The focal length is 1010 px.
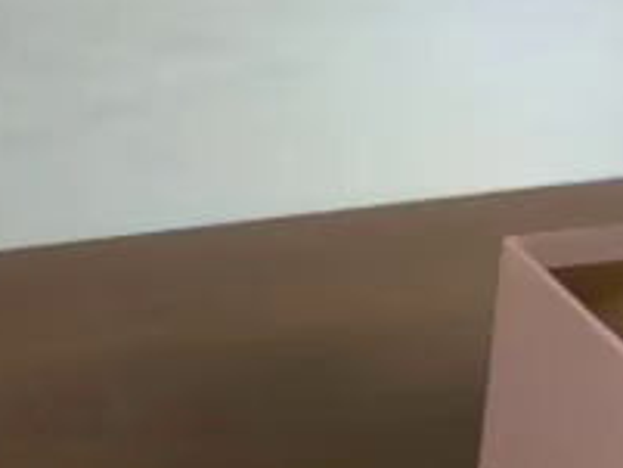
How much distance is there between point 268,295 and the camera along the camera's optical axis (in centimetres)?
54.3

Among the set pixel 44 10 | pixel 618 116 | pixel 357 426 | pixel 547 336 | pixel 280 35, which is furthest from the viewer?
pixel 618 116

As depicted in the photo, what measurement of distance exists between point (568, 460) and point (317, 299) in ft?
0.790

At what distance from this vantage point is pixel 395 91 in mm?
643

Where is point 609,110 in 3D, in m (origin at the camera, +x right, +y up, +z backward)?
(0.188, 0.077, -0.688)

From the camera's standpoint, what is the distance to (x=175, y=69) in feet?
1.973

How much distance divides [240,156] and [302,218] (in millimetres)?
55

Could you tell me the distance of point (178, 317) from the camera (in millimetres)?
522

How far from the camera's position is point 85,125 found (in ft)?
1.961

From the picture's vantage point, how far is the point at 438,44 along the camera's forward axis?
64.0 centimetres

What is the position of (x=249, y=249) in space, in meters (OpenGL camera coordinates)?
(-0.038, -0.010, -0.599)

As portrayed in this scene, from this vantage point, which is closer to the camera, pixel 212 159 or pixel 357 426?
pixel 357 426

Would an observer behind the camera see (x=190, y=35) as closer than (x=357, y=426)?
No

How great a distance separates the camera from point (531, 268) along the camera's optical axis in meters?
0.330

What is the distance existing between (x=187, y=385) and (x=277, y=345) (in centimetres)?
5.5

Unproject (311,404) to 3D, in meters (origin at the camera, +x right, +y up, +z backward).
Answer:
(-0.001, -0.076, -0.445)

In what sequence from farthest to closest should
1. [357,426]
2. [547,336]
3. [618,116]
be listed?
[618,116] > [357,426] > [547,336]

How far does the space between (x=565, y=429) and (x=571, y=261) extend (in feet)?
0.203

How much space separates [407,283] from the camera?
55.5cm

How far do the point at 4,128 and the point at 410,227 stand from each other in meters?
0.249

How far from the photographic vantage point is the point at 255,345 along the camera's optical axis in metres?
0.496

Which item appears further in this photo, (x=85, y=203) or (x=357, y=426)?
(x=85, y=203)

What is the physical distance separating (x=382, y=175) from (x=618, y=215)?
143 millimetres
